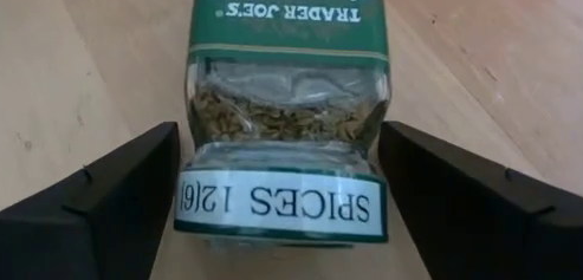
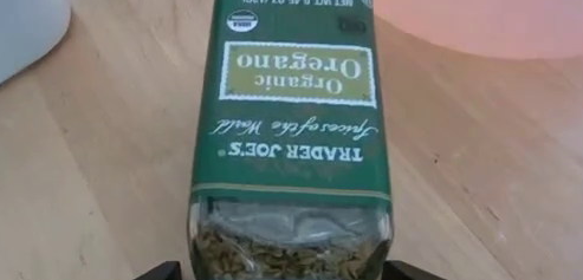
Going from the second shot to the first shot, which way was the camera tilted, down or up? down
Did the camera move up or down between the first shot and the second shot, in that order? up
